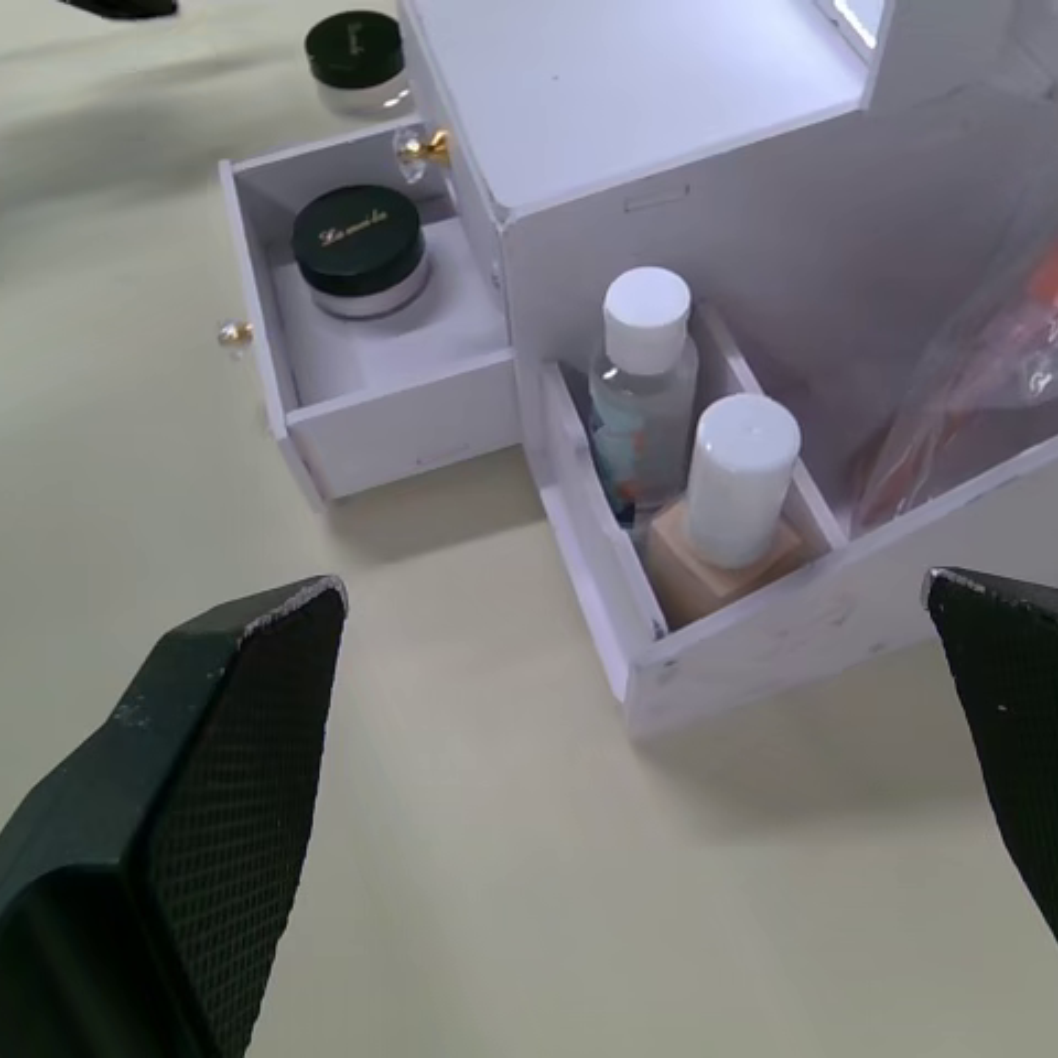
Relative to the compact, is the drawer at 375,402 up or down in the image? Down.
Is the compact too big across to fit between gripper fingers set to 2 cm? Yes.
